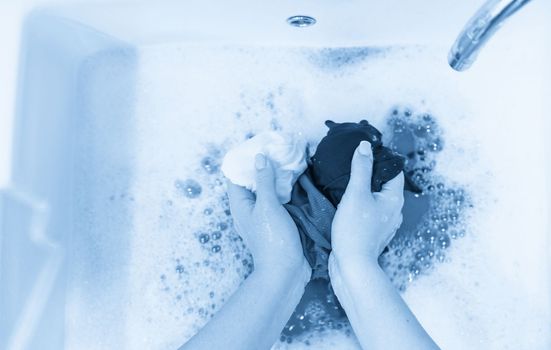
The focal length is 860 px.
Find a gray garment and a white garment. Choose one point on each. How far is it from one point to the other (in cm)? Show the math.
Gray garment: pixel (312, 223), depth ≈ 93.8 cm
White garment: pixel (278, 156), depth ≈ 94.1 cm
Difference in the image plane ≈ 8.2 cm
Depth difference = 94.1 − 93.8 = 0.3 cm
Straight-line distance = √(difference in the image plane² + depth difference²) = √(8.2² + 0.3²) = 8.2 cm
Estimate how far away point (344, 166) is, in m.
0.924
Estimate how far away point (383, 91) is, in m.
1.074
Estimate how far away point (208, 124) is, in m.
1.071
